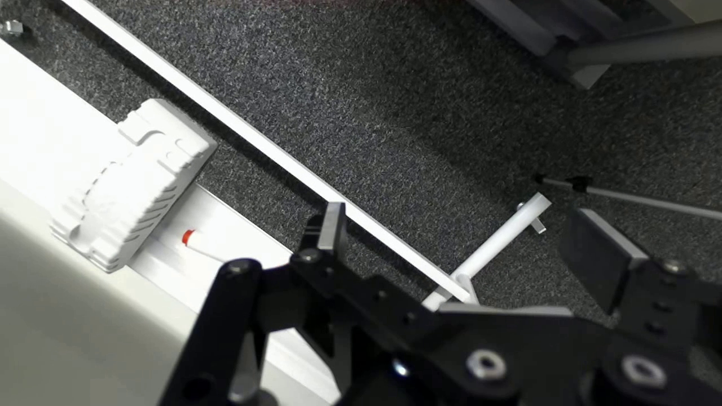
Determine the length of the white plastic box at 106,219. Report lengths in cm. 13.1
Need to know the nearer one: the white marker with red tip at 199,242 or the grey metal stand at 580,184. white marker with red tip
